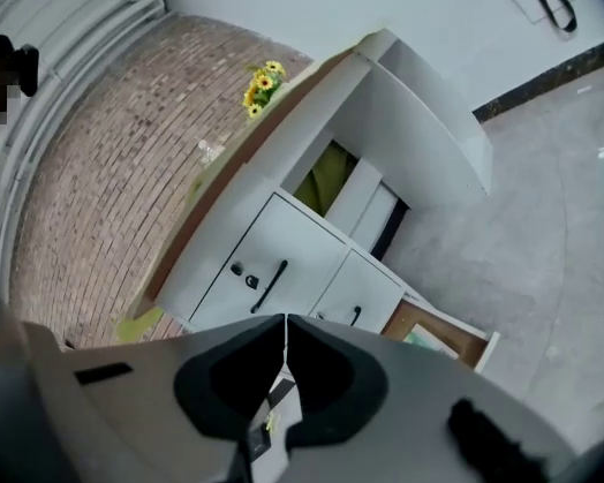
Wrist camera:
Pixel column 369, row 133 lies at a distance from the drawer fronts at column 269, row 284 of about 713 millimetres.
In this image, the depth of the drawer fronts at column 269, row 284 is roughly 315 millimetres.
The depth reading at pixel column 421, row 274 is 663 millimetres.
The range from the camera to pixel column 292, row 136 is 327 millimetres.
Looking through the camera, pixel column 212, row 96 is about 743 millimetres away.
